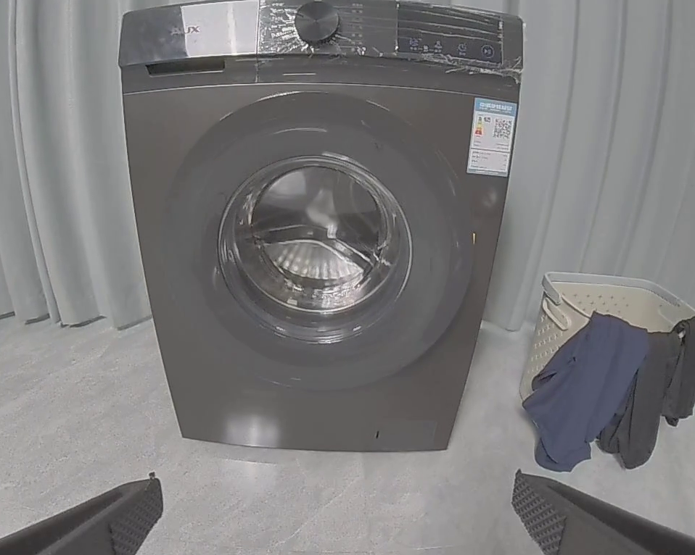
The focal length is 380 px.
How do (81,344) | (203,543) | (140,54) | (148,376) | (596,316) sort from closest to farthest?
(140,54)
(203,543)
(596,316)
(148,376)
(81,344)

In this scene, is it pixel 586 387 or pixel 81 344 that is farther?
pixel 81 344

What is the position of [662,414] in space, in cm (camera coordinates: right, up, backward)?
(72.2, -30.2, -68.3)

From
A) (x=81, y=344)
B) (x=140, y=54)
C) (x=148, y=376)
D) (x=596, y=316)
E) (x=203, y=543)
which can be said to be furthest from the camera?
(x=81, y=344)

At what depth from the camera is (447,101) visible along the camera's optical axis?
1.641 ft

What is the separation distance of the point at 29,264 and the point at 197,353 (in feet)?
3.187

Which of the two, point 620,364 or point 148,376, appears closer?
point 620,364

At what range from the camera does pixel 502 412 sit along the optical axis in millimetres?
921

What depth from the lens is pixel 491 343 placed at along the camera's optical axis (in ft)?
4.072

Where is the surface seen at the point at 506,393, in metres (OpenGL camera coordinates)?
(0.450, -0.323, -0.998)

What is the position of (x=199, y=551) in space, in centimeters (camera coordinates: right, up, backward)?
(-25.7, -48.0, -53.8)

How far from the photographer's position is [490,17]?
1.498 ft

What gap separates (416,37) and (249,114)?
24.8 cm

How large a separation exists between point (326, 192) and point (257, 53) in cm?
22.8

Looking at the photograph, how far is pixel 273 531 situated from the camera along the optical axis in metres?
0.595

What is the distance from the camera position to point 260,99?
1.602ft

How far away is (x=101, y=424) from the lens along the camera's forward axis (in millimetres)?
782

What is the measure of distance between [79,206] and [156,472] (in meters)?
0.871

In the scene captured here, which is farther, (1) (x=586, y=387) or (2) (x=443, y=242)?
(1) (x=586, y=387)

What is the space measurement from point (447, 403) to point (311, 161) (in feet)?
1.703

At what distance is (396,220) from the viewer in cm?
56.2

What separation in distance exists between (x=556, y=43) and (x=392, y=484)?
1.243 meters

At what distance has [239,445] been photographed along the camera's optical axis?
758 millimetres
